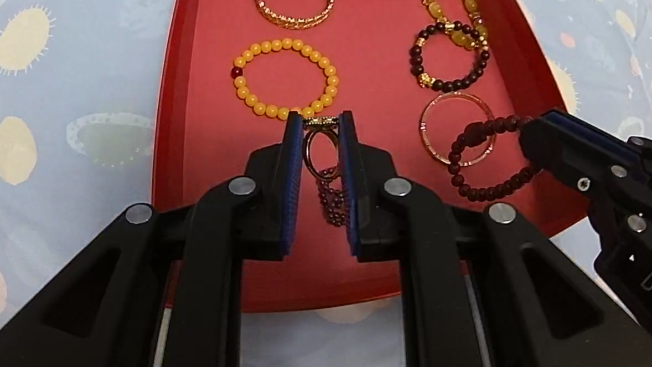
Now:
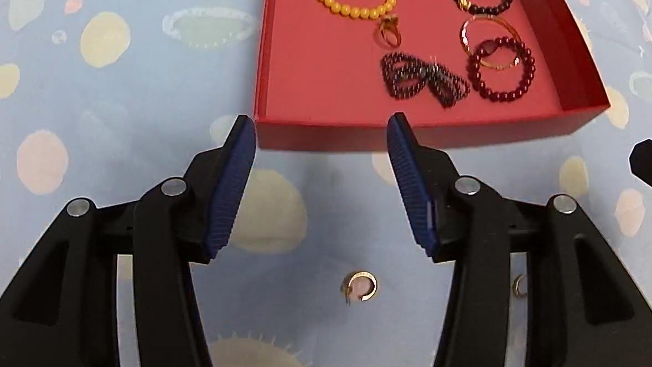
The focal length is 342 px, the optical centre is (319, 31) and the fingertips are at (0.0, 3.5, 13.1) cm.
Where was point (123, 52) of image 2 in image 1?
[33, 169]
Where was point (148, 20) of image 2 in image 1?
[52, 129]
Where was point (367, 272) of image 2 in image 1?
out of view
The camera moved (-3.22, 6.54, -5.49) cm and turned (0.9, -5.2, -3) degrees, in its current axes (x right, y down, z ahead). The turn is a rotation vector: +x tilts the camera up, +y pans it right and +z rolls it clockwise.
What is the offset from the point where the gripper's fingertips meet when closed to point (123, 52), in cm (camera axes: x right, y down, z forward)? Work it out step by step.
In image 1: (33, 169)
Lens distortion: too large to triangulate
Depth ≈ 21.4 cm
Right of the camera ≈ -13.9 cm
Down from the camera ≈ 1.5 cm
From the fingertips = (right, down, depth) − fingertips = (-13.9, 1.5, 21.4) − (0.0, 3.5, 13.1) = (-13.9, -2.0, 8.3) cm
Between the fingers? no
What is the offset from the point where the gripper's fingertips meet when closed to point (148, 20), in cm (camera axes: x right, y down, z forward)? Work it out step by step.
In image 1: (52, 129)
Lens distortion: too large to triangulate
Depth ≈ 23.4 cm
Right of the camera ≈ -12.9 cm
Down from the camera ≈ -0.8 cm
From the fingertips = (right, down, depth) − fingertips = (-12.9, -0.8, 23.4) − (0.0, 3.5, 13.1) = (-12.9, -4.3, 10.3) cm
Between the fingers? no
